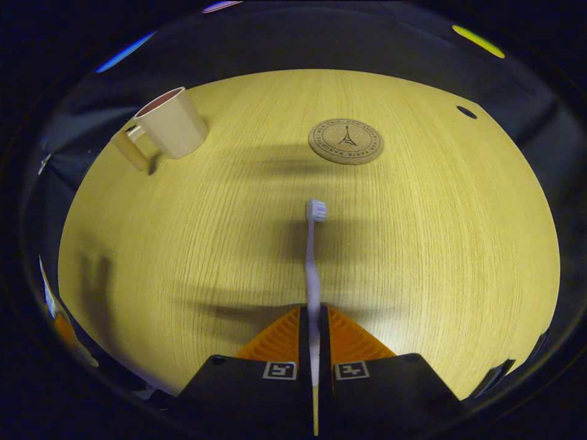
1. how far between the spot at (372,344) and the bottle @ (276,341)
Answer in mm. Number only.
not in frame
2. At which pixel can you see the cup, and how far away, in mm?
(173,123), 171 mm
